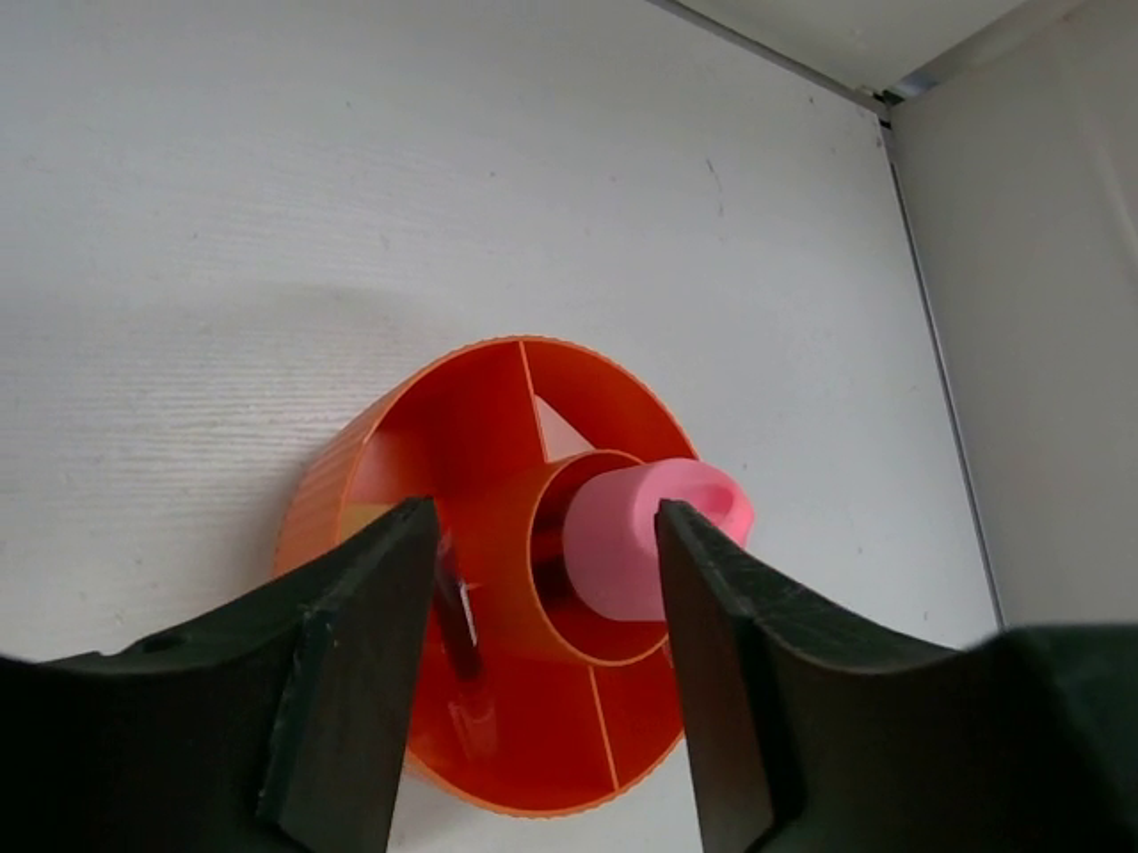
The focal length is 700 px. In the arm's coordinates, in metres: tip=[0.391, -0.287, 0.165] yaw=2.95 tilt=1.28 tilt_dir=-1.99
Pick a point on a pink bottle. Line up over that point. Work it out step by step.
Pink bottle: at (610, 519)
Going straight down, the gripper lands at: (326, 578)
Offset right in the picture ~ 0.026 m
Offset up in the picture ~ 0.003 m
Picture right, in the arm's axes = (cos(yaw), sin(yaw)) = (cos(2.95), sin(2.95)) = (-0.982, 0.190)
Picture up, in the arm's axes = (-sin(yaw), cos(yaw)) = (-0.190, -0.982)
Move = offset right * picture right + offset up * picture up = 0.026 * (-0.982, 0.190) + 0.003 * (-0.190, -0.982) = (-0.026, 0.002) m
New position = tip + move = (0.391, -0.287) + (-0.026, 0.002) = (0.365, -0.285) m
Length of the move = sqrt((-0.026)**2 + 0.002**2) = 0.026 m
Lined up before the move (within 0.02 m)? 0.026 >= 0.02, so no
